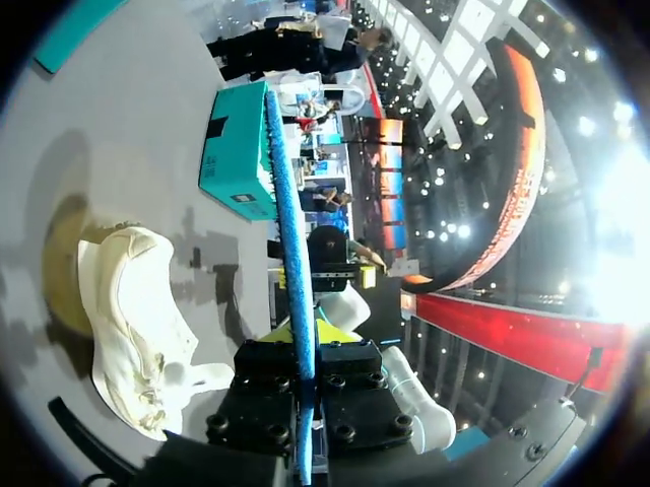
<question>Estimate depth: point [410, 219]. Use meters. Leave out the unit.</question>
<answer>6.96</answer>
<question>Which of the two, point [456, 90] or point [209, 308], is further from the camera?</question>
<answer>point [456, 90]</answer>
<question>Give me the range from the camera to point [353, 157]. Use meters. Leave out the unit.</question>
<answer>7.25</answer>
